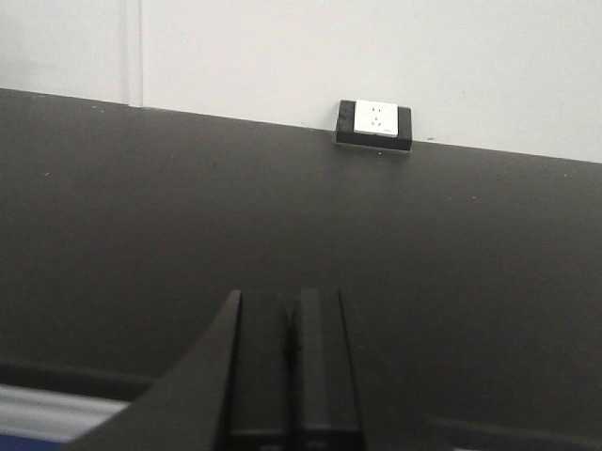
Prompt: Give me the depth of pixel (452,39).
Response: 90.4 centimetres.

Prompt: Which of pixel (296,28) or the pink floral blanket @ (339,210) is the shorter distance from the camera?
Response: Not in view.

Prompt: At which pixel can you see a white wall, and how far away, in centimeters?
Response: (376,56), 92.8 centimetres

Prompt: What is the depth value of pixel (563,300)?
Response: 47.5 centimetres.

